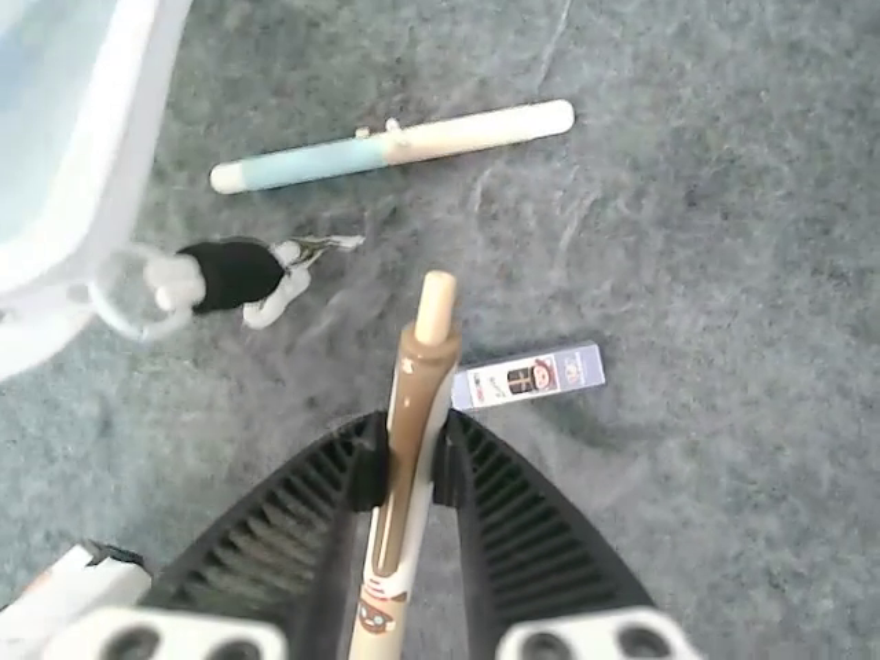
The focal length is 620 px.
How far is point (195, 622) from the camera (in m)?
0.08
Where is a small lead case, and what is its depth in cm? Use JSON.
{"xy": [530, 374], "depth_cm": 25.1}
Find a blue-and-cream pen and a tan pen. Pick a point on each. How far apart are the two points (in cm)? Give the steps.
Blue-and-cream pen: at (391, 146), depth ~ 23.5 cm
Tan pen: at (420, 360), depth ~ 11.4 cm
Offset across the image ~ 7.7 cm
Depth offset = 23.5 - 11.4 = 12.1 cm
Distance = sqrt(offset across the image**2 + depth offset**2) = sqrt(7.7**2 + 12.1**2) = 14.3 cm
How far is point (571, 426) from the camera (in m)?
0.26
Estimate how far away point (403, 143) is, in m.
0.23
